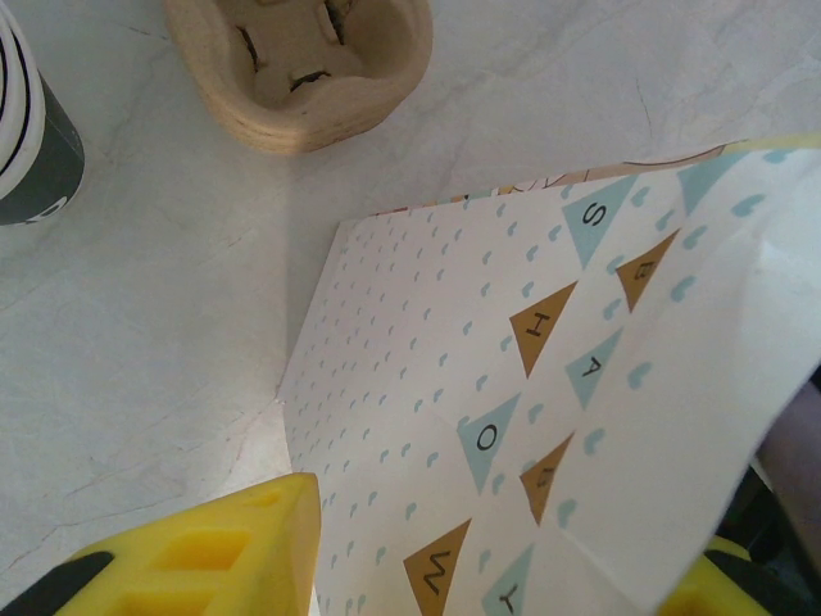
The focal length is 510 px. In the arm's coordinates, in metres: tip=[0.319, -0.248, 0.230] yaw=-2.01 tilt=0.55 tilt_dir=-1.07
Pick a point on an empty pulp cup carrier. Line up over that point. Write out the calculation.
Empty pulp cup carrier: pixel (302, 66)
Where the gripper would land: (281, 364)
Error right in the image ~ 0.006 m
Error up in the image ~ 0.152 m
Image right, in the arm's axes = (cos(yaw), sin(yaw)) = (cos(-2.01), sin(-2.01)) = (-0.425, -0.905)
Image up, in the arm's axes = (-sin(yaw), cos(yaw)) = (0.905, -0.425)
Move = error right * image right + error up * image up = 0.006 * (-0.425, -0.905) + 0.152 * (0.905, -0.425) = (0.135, -0.070) m
Target = tip + move = (0.319, -0.248) + (0.135, -0.070) = (0.454, -0.318) m
Distance to move = sqrt(0.135**2 + (-0.070)**2) = 0.152 m
Lined up before the move (within 0.02 m)? 0.152 >= 0.02, so no
